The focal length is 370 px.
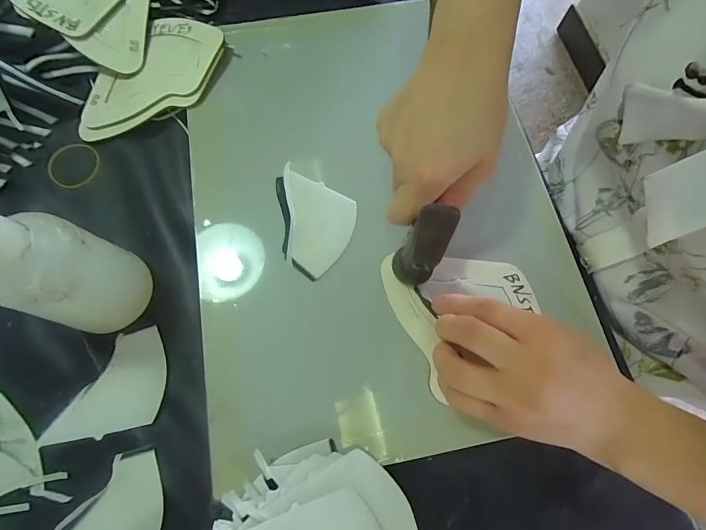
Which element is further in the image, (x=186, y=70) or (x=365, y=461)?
(x=186, y=70)

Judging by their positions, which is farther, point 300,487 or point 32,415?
point 32,415

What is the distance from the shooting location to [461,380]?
0.219 m

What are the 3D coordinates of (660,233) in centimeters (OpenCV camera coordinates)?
(16.4, -1.7, 19.6)

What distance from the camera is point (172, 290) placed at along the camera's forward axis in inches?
11.82

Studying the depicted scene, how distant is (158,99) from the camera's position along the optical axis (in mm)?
327

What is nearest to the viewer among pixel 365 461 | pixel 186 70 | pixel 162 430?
pixel 365 461

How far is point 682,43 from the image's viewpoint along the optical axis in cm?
18.3

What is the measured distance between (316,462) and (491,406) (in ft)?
0.366

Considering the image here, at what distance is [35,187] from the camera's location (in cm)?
31.7

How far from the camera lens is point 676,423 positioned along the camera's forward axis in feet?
0.687

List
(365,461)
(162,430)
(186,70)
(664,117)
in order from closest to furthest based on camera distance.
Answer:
(664,117) < (365,461) < (162,430) < (186,70)

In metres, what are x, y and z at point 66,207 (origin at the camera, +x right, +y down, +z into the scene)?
(-0.246, -0.049, 0.315)

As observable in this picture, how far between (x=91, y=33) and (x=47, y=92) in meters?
0.066

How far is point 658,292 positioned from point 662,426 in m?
0.099

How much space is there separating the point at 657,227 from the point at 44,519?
415mm

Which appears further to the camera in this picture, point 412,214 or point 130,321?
point 130,321

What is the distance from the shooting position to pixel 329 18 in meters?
0.357

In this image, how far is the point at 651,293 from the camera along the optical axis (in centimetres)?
26.4

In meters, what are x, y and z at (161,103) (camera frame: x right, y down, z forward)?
(-0.171, -0.144, 0.327)

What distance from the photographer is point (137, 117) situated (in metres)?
0.327

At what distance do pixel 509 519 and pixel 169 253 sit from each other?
1.070ft

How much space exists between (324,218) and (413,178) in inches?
3.65
